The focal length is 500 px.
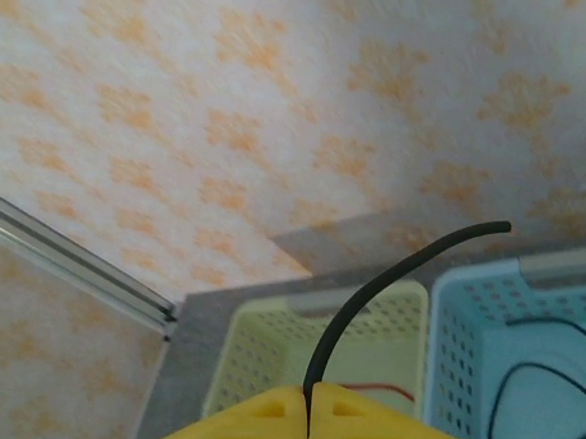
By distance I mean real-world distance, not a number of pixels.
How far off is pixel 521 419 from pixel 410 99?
0.821ft

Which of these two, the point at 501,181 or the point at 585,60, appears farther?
the point at 501,181

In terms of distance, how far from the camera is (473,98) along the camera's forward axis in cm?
33.6

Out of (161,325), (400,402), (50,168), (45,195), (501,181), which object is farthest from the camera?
(161,325)

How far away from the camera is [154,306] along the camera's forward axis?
2.441 ft

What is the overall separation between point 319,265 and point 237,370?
0.503ft

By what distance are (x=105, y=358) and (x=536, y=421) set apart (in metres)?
0.556

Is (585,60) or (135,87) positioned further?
(135,87)

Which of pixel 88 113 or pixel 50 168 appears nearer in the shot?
pixel 88 113

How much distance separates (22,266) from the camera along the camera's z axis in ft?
2.072

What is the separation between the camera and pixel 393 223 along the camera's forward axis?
1.553 feet

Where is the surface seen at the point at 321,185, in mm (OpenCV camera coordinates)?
(26, -31, 452)

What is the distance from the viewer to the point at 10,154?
521mm

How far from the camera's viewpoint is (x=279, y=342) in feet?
1.732

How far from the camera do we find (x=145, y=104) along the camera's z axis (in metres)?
0.416

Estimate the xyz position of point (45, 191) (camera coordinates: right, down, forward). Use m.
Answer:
(-0.280, -0.032, 0.571)

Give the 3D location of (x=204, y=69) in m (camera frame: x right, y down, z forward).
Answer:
(-0.065, -0.111, 0.369)

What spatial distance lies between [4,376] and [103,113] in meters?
0.362

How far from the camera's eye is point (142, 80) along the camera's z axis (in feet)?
1.292

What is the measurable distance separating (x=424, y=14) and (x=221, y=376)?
1.154 ft

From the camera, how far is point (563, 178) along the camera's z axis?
376 millimetres

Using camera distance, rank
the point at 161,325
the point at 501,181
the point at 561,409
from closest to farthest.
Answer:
the point at 561,409
the point at 501,181
the point at 161,325

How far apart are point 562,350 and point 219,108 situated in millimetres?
326
